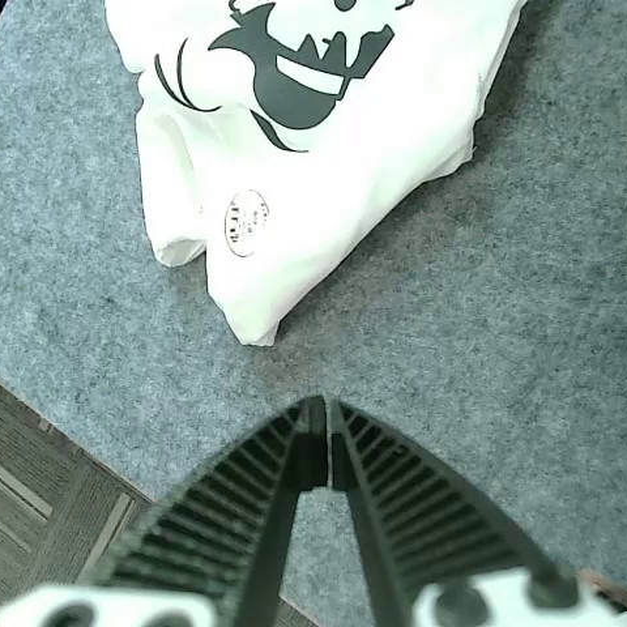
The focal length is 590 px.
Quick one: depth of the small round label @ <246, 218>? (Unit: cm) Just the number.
22.5

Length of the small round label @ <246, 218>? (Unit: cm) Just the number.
2.5

